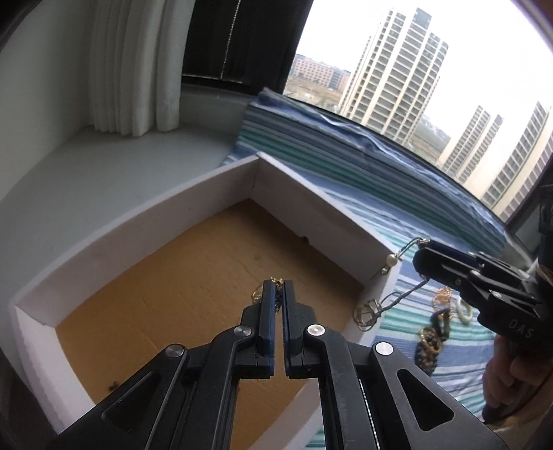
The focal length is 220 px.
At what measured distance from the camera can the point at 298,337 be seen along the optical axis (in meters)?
0.076

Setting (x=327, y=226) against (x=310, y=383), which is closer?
(x=310, y=383)

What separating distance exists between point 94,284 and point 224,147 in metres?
0.478

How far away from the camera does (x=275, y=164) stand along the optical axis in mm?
378

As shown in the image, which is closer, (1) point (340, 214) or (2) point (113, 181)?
(1) point (340, 214)

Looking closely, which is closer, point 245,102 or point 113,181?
point 113,181

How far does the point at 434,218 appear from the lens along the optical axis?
1.996 ft

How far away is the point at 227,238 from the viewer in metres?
0.368

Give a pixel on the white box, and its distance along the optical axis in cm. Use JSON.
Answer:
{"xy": [192, 205], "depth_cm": 32.3}

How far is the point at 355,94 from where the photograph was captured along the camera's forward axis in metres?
0.607

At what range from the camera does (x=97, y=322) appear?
0.677 ft

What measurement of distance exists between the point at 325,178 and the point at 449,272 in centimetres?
50.7

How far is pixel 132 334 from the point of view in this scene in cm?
21.8

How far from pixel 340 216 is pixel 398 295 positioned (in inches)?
8.39

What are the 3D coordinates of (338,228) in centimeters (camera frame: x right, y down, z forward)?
(10.2, 0.6, 35.2)

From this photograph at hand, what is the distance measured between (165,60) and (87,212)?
434mm

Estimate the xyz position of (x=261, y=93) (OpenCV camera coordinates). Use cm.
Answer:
(-4.2, -38.4, 56.1)

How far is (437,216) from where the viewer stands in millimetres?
604
